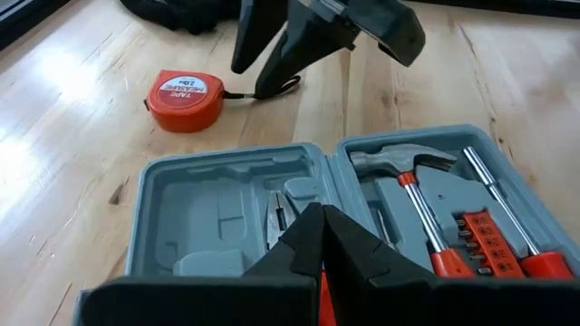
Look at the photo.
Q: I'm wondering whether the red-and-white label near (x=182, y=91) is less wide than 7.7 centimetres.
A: Yes.
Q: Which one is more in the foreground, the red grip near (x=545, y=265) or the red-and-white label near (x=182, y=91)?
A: That would be the red grip.
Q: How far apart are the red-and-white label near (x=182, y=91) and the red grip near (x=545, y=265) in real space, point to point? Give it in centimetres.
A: It comes to 27.4 centimetres.
